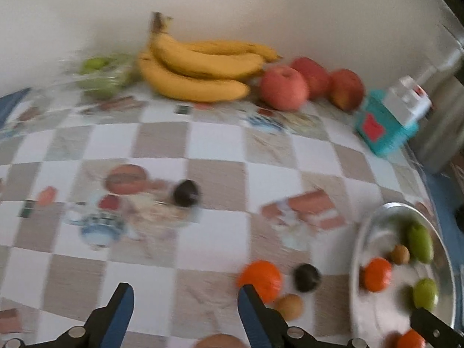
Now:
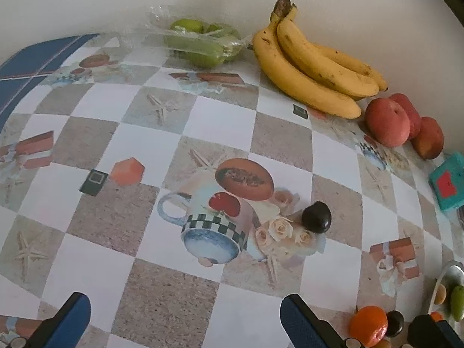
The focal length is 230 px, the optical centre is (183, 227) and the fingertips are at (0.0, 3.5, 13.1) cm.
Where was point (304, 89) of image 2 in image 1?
[181, 89]
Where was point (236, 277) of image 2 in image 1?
[118, 255]
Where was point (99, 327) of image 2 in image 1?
[34, 307]
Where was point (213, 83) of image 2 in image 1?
[109, 110]
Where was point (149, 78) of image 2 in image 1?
[63, 120]
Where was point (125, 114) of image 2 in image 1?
[45, 154]
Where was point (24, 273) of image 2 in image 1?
out of view
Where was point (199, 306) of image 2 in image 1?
[94, 280]
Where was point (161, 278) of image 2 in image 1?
[68, 265]
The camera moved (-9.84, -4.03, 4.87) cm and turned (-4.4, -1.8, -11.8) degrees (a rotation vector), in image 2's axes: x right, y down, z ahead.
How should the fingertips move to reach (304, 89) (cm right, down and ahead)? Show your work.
Same point in image 1: (181, 89)
Lens distortion: too large to triangulate
Depth ≈ 21.4 cm
Right of the camera ≈ 14.7 cm
Down from the camera ≈ -16.7 cm
From the fingertips = (right, down, depth) - fingertips = (14.7, -16.7, 21.4) - (0.0, 3.5, 13.1) = (14.7, -20.2, 8.3) cm
Would the fingertips close on that exact spot? no
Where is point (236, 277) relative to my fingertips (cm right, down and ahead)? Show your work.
Same point in image 1: (118, 255)
Lens distortion: small
With the camera's turn undone = (118, 255) rotated by (4.4, 1.8, 11.8) degrees = (123, 224)
Shift in x = 123 - 236 = -113 px
Pixels from centre = 123 - 183 = -60 px
Depth = (focal length * move right - pixels from centre * move ahead) / shift = (230 * (-9.84) - (-60) * 4.87) / (-113) = (-2263.2 - (-292.2)) / (-113) = -1971 / (-113) = 17.4 cm
Right of the camera = (x - centre x) * depth / focal length = (236 - 183) * 17.4 / 230 = 4.0 cm
Down from the camera = (y - centre y) * depth / focal length = (277 - 227) * 17.4 / 230 = 3.8 cm
From the fingertips = (right, down, depth) - fingertips = (4.0, 3.8, 17.4) - (0.0, 3.5, 13.1) = (4.0, 0.3, 4.3) cm
Would the fingertips close on that exact spot? no
